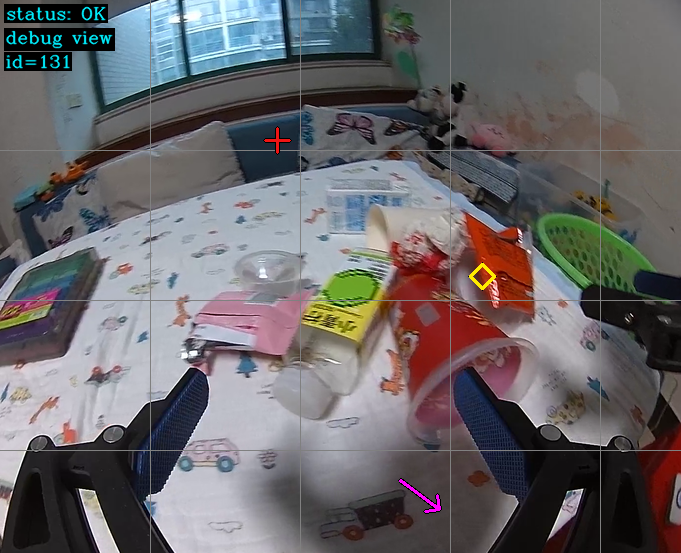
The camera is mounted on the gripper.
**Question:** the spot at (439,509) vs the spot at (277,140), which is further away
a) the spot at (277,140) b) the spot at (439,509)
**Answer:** a

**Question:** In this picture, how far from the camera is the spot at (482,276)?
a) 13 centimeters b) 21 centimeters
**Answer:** b

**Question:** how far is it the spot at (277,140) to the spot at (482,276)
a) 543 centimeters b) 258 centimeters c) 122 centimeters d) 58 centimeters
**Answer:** c

